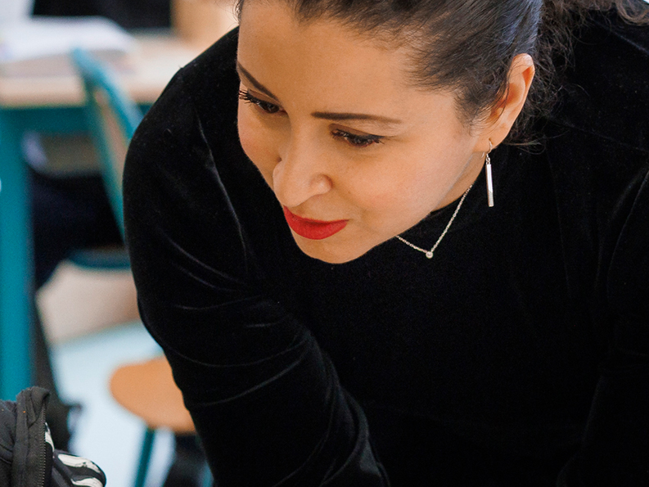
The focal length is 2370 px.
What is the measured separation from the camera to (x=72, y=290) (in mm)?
5064

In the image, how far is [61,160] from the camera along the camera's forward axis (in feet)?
12.7

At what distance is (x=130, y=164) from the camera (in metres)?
1.48

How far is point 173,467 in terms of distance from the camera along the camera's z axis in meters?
3.32

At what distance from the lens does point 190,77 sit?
4.86ft

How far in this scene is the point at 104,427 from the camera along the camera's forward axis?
445cm

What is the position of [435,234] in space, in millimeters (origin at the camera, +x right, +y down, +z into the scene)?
(70, -6, 1526)

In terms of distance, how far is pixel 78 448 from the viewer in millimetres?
4191

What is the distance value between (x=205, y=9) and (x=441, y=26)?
8.85 feet

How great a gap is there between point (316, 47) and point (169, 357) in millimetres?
268

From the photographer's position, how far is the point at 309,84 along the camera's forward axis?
4.35 ft

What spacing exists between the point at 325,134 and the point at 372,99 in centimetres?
4

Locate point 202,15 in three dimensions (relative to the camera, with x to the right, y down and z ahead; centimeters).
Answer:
(-21, -39, 401)

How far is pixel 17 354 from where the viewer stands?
360 cm

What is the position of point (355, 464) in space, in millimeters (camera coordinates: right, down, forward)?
(19, 138, 1491)
